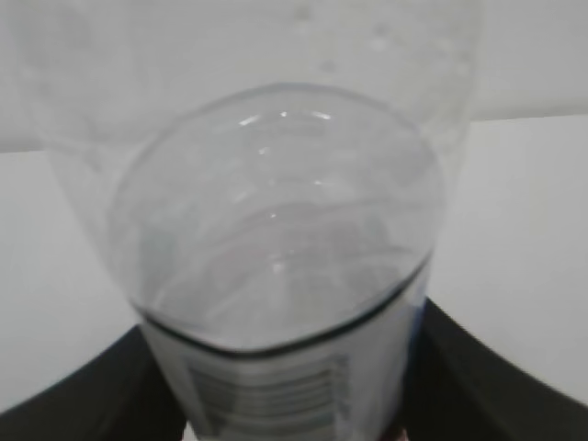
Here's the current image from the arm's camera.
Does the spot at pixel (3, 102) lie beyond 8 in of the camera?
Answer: yes
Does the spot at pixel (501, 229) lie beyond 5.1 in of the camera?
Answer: yes
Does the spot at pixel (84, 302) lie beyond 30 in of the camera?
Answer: no
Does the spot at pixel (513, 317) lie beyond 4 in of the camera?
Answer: yes
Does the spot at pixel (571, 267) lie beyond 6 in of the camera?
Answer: yes
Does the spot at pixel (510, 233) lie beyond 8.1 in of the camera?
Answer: yes
